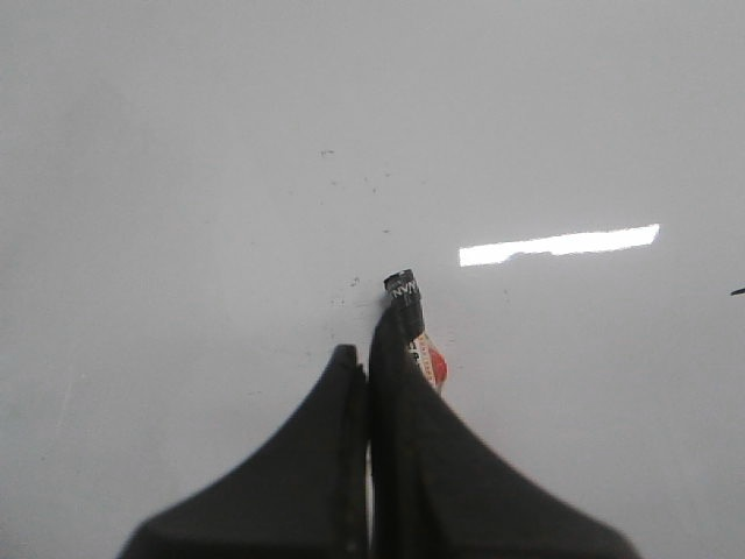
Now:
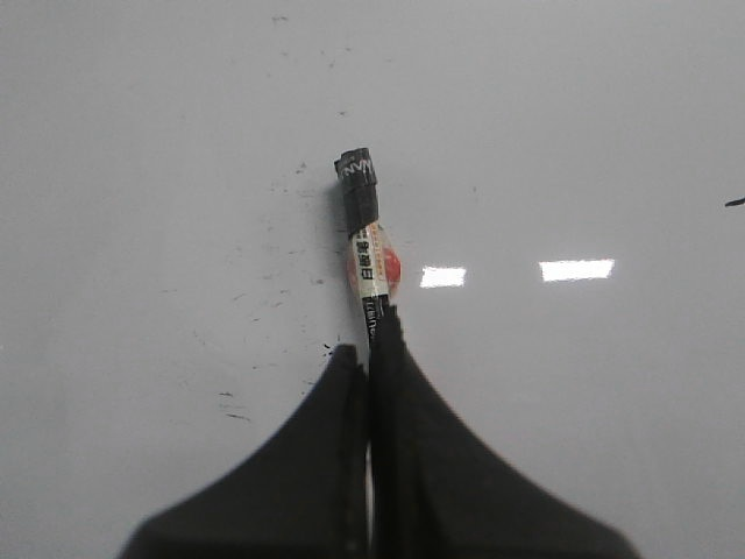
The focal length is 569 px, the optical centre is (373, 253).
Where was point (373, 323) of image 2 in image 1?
hidden
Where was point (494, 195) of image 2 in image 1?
[523, 295]
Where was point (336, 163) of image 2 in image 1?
[386, 282]
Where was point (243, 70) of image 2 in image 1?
[300, 200]
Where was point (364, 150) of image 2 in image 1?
[409, 272]
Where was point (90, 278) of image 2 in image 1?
[189, 386]
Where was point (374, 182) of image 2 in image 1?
[419, 298]
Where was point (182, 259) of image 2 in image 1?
[262, 365]
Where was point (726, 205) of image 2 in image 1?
[732, 294]
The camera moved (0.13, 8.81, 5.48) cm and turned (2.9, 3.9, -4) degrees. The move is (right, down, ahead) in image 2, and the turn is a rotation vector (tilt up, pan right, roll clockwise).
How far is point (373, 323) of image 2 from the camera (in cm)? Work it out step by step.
Match in image 1: hidden, so can't triangulate
Depth ≈ 30.8 cm
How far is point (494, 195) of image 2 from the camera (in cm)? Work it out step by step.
Match in image 1: (523, 295)
Lens distortion: small
Corrected for the turn = (523, 295) rotated by (-2.9, -3.9, 4) degrees = (479, 332)
Parallax in y = 332 − 195 = 137 px
Pixels from centre = 332 − 253 = 79 px
Depth = (focal length × move down − pixels from centre × move ahead) ÷ parallax = (569 × 8.81 − 79 × 5.48) ÷ 137 = (5012.89 − 432.92) ÷ 137 = 4579.97 ÷ 137 = 33.4 cm
